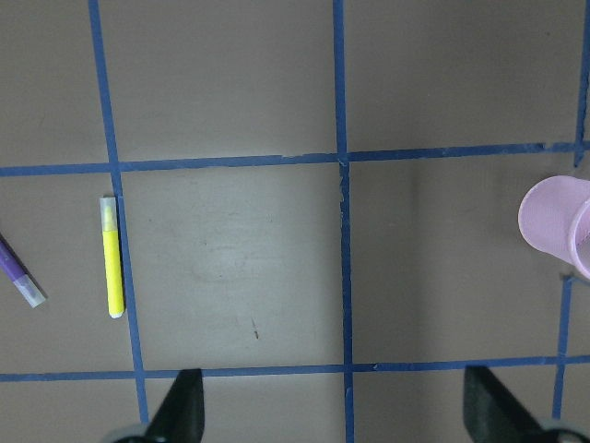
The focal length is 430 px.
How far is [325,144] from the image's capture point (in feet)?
1.46

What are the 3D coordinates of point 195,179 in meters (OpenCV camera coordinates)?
(-0.108, -0.046, 0.453)

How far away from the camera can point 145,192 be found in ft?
1.50

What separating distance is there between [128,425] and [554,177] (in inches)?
21.83

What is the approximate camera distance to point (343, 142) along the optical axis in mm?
443

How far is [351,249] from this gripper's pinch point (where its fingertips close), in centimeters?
30.9

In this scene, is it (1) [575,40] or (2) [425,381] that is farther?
(2) [425,381]

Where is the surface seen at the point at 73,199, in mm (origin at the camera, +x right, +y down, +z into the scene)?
(-241, -25, 459)

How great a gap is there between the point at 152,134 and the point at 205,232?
0.12 metres

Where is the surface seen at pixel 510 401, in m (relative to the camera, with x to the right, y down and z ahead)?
(0.060, 0.050, 0.120)

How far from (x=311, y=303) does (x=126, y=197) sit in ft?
0.76

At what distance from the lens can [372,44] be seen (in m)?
0.42

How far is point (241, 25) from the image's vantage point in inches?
16.66

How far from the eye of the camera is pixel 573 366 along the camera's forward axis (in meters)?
0.49

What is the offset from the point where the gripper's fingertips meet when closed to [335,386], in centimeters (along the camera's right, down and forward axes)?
(3.1, 13.1, 33.5)

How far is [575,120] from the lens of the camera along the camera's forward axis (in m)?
0.43

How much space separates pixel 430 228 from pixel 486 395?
34.5 centimetres

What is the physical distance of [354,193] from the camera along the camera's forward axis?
17.83 inches

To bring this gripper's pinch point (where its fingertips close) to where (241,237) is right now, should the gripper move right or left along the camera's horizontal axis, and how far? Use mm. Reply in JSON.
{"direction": "left", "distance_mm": 74}

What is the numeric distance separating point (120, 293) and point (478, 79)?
439 mm

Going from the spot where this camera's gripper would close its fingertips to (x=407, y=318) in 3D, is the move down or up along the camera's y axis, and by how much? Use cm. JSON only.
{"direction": "down", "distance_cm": 5.0}

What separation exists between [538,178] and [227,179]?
327 mm

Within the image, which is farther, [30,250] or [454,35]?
[30,250]

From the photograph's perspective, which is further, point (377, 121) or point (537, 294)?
point (537, 294)

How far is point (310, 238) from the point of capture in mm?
463
